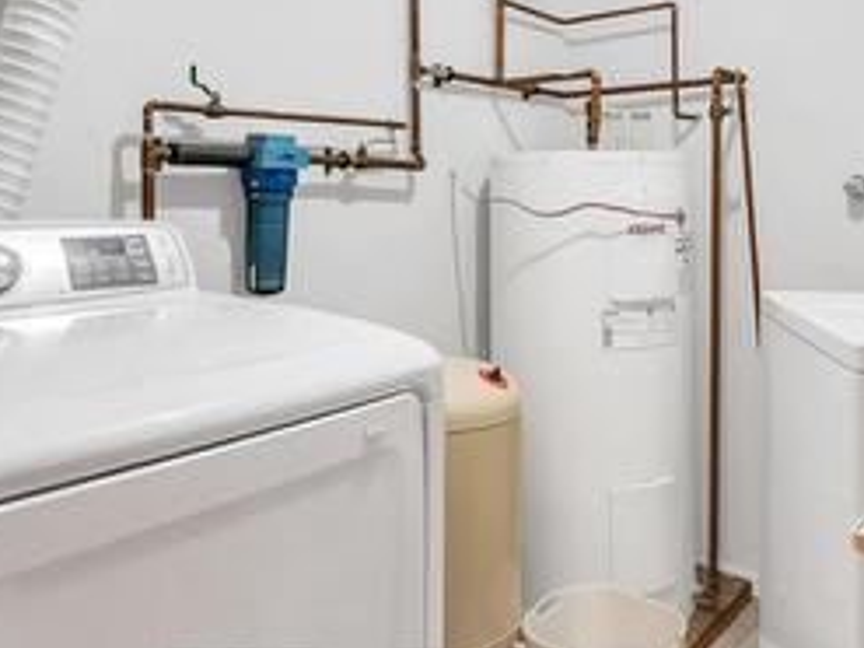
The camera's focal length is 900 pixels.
<question>Let me know the length of the blue filter canister at (x=271, y=208). Give it in meters. Number only.</question>
<answer>0.31</answer>
<question>Which sits in front relative to the camera, the vertical copper pipe at (x=718, y=218) or the blue filter canister at (x=271, y=208)?</question>
<answer>blue filter canister</answer>
<question>What size is the vertical copper pipe at (x=718, y=218) along its longest edge, in meters? Number only.</question>
<answer>1.36</answer>
